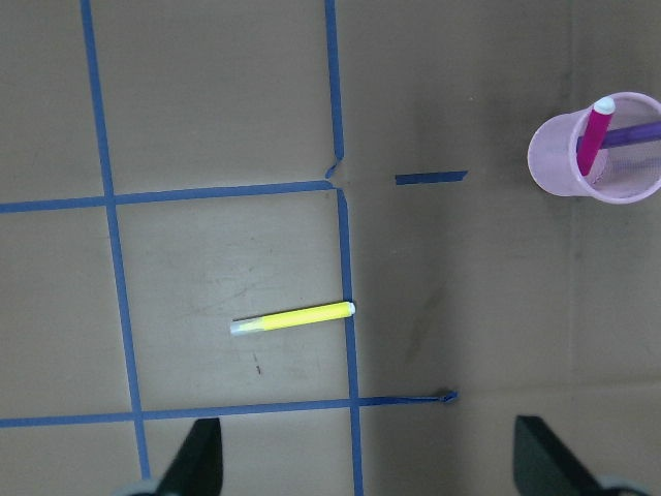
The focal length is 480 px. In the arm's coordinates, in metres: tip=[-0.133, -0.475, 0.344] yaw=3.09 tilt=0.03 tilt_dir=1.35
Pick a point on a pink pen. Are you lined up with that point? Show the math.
Pink pen: at (604, 107)
Where the gripper would land: (346, 258)
Offset right in the picture ≈ 0.200 m
Offset up in the picture ≈ 0.135 m
Picture right, in the arm's axes = (cos(yaw), sin(yaw)) = (cos(3.09), sin(3.09)) = (-0.999, 0.052)
Picture up, in the arm's axes = (-sin(yaw), cos(yaw)) = (-0.052, -0.999)
Move = offset right × picture right + offset up × picture up = 0.200 × (-0.999, 0.052) + 0.135 × (-0.052, -0.999) = (-0.207, -0.124) m
New position = tip + move = (-0.133, -0.475) + (-0.207, -0.124) = (-0.340, -0.599) m
Distance to move = √((-0.207)² + (-0.124)²) = 0.241 m
Lined up (within 0.02 m)? 0.241 ≥ 0.02, so no
